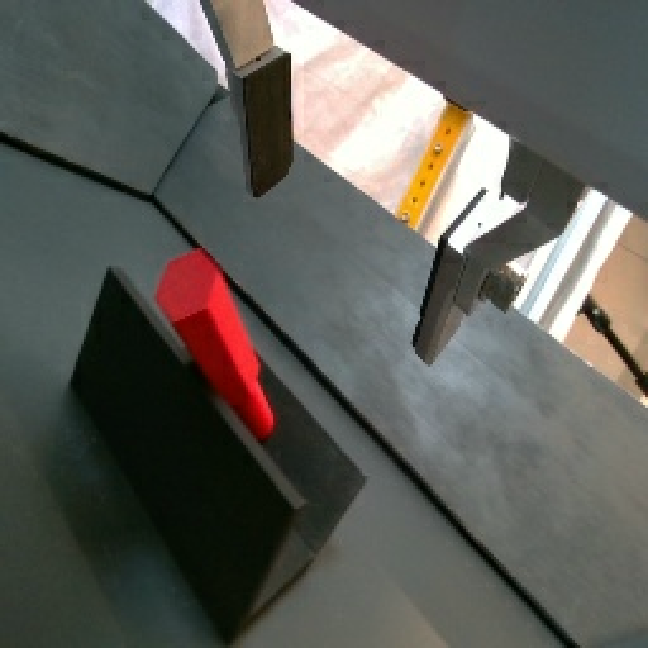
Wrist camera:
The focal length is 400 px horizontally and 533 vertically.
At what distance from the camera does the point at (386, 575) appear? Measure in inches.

9 inches.

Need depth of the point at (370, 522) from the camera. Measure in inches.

10 inches.

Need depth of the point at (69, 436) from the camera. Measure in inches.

6 inches.

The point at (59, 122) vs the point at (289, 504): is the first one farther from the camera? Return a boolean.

True

